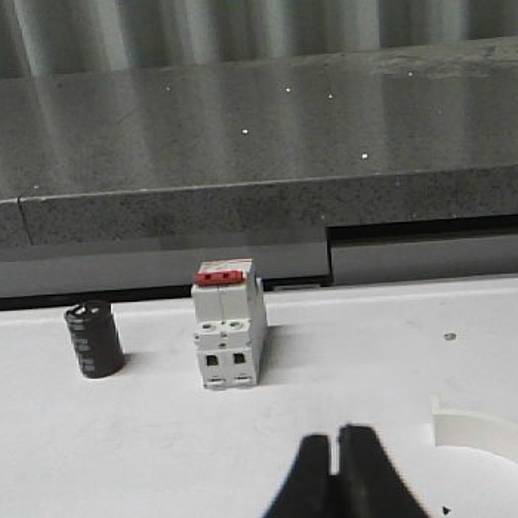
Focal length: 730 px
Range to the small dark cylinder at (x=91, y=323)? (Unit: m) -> 0.481
